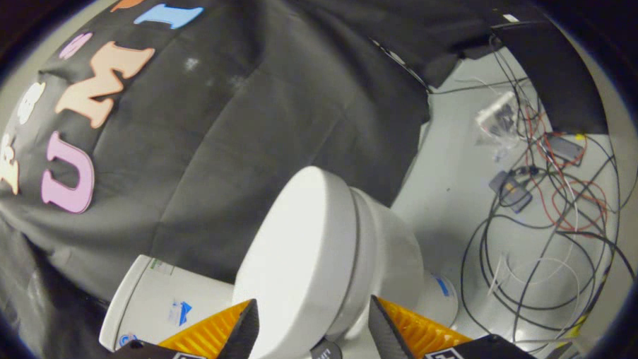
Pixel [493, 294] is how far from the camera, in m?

0.273 meters

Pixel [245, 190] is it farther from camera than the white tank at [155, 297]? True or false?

True

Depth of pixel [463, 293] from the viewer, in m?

0.335 meters

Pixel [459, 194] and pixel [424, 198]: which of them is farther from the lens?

Pixel [424, 198]

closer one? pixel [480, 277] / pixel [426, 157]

Pixel [480, 277]

